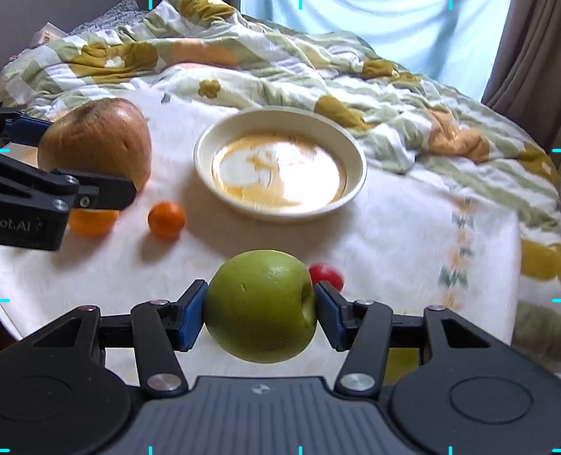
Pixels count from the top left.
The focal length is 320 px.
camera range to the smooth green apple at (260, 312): 0.116 m
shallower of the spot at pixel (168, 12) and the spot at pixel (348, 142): The spot at pixel (348, 142)
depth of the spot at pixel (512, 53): 0.920 m
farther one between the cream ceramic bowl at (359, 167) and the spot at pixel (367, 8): The spot at pixel (367, 8)
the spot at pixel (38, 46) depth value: 0.797 m
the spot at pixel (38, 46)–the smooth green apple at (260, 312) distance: 1.275 m
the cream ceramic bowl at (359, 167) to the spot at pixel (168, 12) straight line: 1.105 m
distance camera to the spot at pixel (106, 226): 0.292 m
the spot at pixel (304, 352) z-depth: 0.252 m
